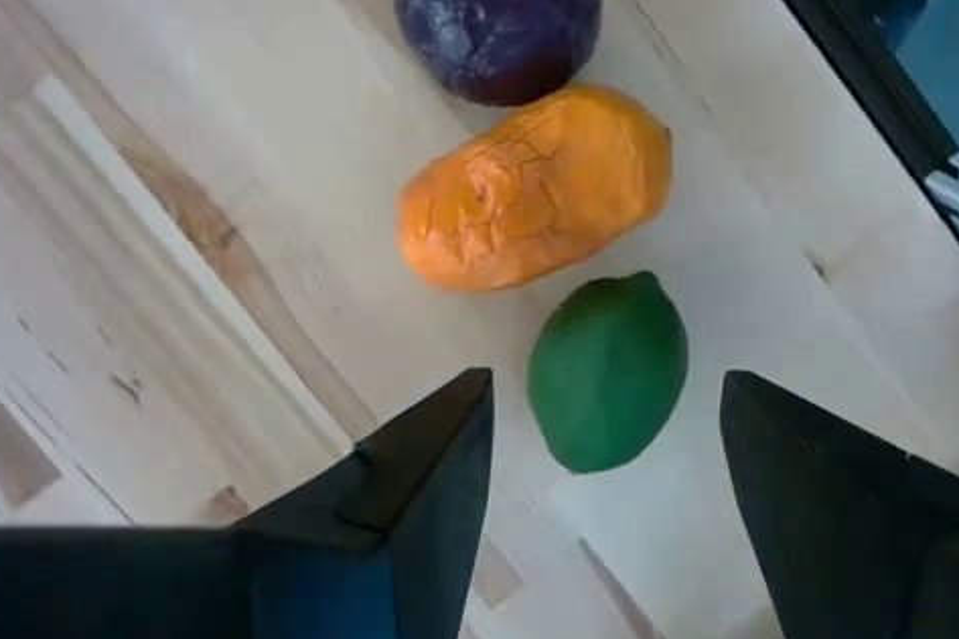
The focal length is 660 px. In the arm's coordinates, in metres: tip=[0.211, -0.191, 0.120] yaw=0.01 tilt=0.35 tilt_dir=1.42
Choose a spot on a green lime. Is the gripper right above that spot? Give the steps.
Green lime: pixel (605, 372)
Going straight down, the gripper lands at: (577, 350)
Error right in the picture ≈ 0.008 m
Error up in the picture ≈ -0.006 m
Picture right, in the arm's axes = (cos(yaw), sin(yaw)) = (cos(0.01), sin(0.01)) = (1.000, 0.010)
Picture up, in the arm's axes = (-sin(yaw), cos(yaw)) = (-0.010, 1.000)
Move = error right × picture right + error up × picture up = 0.008 × (1.000, 0.010) + (-0.006) × (-0.010, 1.000) = (0.008, -0.006) m
Goal = tip + move = (0.211, -0.191) + (0.008, -0.006) = (0.219, -0.197) m
Length of the move = √(0.008² + (-0.006)²) = 0.010 m
Lined up (within 0.02 m)? 0.010 < 0.02, so yes
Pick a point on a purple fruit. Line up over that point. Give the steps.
Purple fruit: pixel (497, 3)
Going straight down, the gripper lands at: (577, 350)
Error right in the picture ≈ -0.023 m
Error up in the picture ≈ 0.099 m
Picture right, in the arm's axes = (cos(yaw), sin(yaw)) = (cos(0.01), sin(0.01)) = (1.000, 0.010)
Picture up, in the arm's axes = (-sin(yaw), cos(yaw)) = (-0.010, 1.000)
Move = error right × picture right + error up × picture up = -0.023 × (1.000, 0.010) + 0.099 × (-0.010, 1.000) = (-0.024, 0.099) m
Goal = tip + move = (0.211, -0.191) + (-0.024, 0.099) = (0.187, -0.092) m
Length of the move = √((-0.024)² + 0.099²) = 0.102 m
Already lined up (within 0.02 m)? 0.102 ≥ 0.02, so no
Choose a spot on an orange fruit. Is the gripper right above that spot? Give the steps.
Orange fruit: pixel (530, 189)
Going straight down, the gripper lands at: (577, 350)
Error right in the picture ≈ -0.015 m
Error up in the picture ≈ 0.047 m
Picture right, in the arm's axes = (cos(yaw), sin(yaw)) = (cos(0.01), sin(0.01)) = (1.000, 0.010)
Picture up, in the arm's axes = (-sin(yaw), cos(yaw)) = (-0.010, 1.000)
Move = error right × picture right + error up × picture up = -0.015 × (1.000, 0.010) + 0.047 × (-0.010, 1.000) = (-0.015, 0.047) m
Goal = tip + move = (0.211, -0.191) + (-0.015, 0.047) = (0.196, -0.144) m
Length of the move = √((-0.015)² + 0.047²) = 0.049 m
Lined up (within 0.02 m)? 0.049 ≥ 0.02, so no
